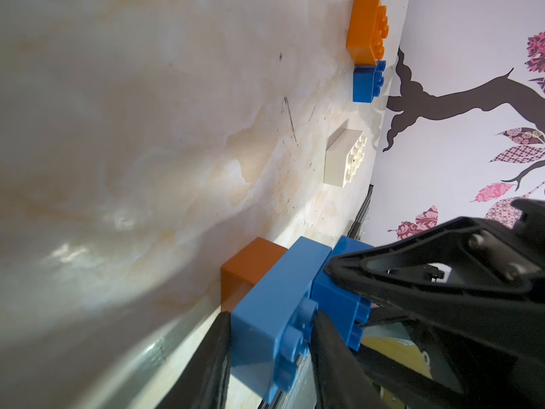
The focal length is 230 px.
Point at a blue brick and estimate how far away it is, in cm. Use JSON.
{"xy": [268, 308], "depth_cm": 8.2}
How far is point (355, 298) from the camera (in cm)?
9.6
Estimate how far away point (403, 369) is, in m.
0.10
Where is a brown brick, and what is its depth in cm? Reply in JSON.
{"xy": [251, 269], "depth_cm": 10.1}
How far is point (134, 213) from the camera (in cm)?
6.1
